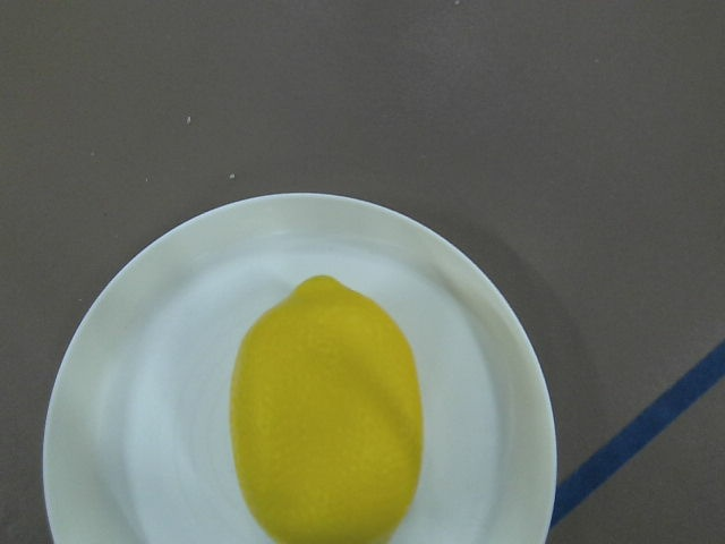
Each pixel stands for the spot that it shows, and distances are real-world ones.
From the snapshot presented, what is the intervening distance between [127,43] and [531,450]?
23.9 centimetres

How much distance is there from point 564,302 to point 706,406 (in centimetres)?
6.4

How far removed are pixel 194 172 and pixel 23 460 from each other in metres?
0.14

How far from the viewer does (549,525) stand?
7.72 inches

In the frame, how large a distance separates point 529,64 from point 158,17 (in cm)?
16.5

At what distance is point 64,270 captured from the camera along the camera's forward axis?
221mm

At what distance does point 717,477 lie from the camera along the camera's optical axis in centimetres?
19.4

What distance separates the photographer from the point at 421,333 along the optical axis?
20.3cm

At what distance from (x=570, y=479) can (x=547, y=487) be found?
19 mm

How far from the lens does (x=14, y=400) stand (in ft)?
0.70

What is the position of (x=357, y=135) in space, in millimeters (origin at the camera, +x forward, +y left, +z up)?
(222, 2, 59)

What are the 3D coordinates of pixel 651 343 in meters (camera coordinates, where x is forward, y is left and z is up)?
(0.203, -0.112, -0.027)

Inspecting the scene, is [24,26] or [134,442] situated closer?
[134,442]

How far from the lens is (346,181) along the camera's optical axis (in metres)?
0.22

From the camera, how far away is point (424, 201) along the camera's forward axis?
0.22 meters

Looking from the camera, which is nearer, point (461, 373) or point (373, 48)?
point (461, 373)

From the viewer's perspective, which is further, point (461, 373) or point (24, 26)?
point (24, 26)

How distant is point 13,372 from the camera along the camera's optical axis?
0.22 meters

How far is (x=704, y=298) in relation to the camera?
0.671 ft

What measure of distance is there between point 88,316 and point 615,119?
0.730 feet

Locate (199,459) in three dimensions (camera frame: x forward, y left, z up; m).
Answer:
(0.202, 0.063, -0.071)
